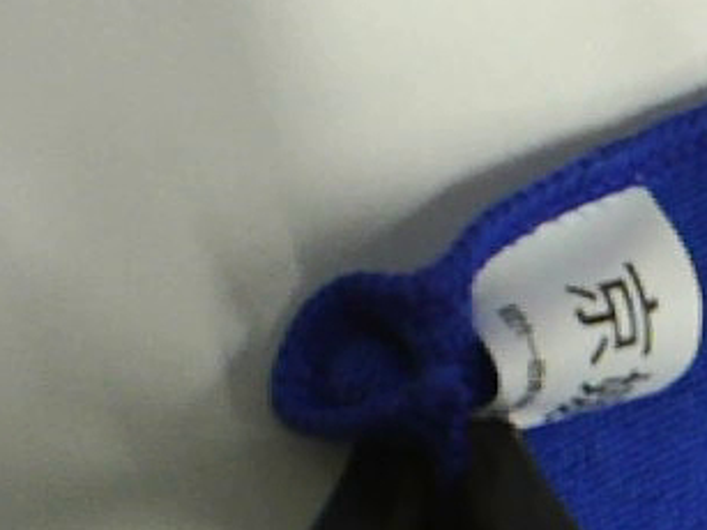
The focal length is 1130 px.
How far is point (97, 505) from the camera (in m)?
0.113
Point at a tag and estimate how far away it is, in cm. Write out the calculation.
Pixel: (586, 309)
Opposite edges: (554, 220), (607, 403)
Apparent size = √((607 - 554)² + (403 - 220)²) = 191 px
Actual size ≈ 2.1 cm
Depth = focal length · actual size / apparent size = 1130 · 2.1 / 191 = 12.4 cm
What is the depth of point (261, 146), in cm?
11.5
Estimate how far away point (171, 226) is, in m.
0.113
